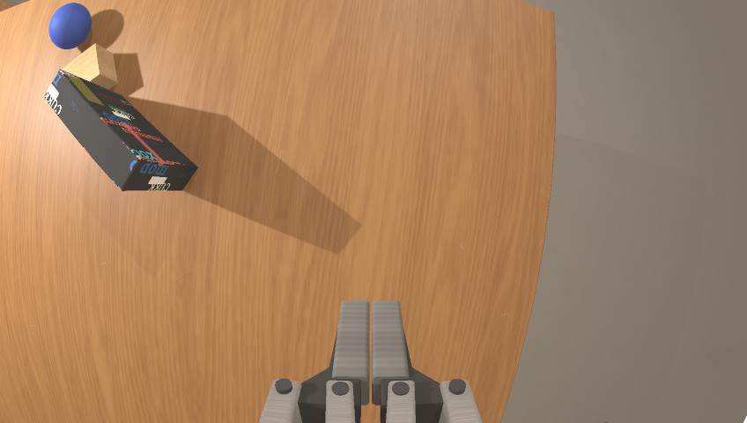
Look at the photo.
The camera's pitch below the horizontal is 85 degrees.
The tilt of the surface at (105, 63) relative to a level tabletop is 90 degrees.
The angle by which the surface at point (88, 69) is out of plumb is 90 degrees.
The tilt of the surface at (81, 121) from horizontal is 0 degrees.
